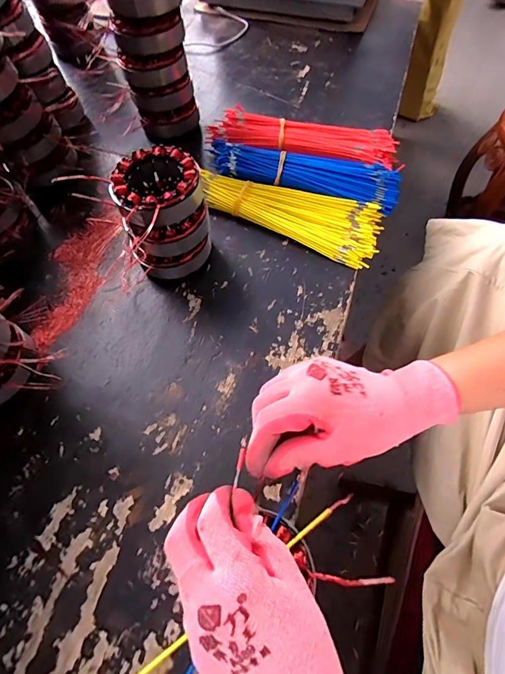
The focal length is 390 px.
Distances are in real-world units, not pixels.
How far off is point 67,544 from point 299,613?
0.676 ft

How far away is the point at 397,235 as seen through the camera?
1.155 meters

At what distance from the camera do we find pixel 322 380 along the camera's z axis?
27.8cm

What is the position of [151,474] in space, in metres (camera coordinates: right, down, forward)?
(-0.088, 0.117, 0.362)

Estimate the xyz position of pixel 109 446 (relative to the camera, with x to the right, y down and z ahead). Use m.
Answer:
(-0.131, 0.097, 0.376)

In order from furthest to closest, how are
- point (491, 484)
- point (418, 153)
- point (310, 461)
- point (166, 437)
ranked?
point (418, 153)
point (491, 484)
point (166, 437)
point (310, 461)

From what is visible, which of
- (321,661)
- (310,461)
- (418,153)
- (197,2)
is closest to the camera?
(321,661)

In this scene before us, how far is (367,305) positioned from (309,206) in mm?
609

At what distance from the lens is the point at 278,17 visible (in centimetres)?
67.1

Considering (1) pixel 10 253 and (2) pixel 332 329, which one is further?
(1) pixel 10 253

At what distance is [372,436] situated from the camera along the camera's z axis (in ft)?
0.911

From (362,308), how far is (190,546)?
85.2 cm

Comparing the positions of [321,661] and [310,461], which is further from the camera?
[310,461]

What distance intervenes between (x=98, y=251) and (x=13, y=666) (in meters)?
0.375

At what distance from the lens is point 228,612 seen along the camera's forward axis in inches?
9.07

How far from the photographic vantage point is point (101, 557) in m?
0.337

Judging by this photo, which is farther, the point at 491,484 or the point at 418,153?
the point at 418,153

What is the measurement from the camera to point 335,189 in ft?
1.514

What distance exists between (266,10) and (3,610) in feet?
3.042

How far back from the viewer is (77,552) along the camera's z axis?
0.341 m

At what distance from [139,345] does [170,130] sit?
0.317 meters

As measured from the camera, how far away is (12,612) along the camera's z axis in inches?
12.87

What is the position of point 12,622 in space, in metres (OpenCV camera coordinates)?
(-0.180, 0.210, 0.324)
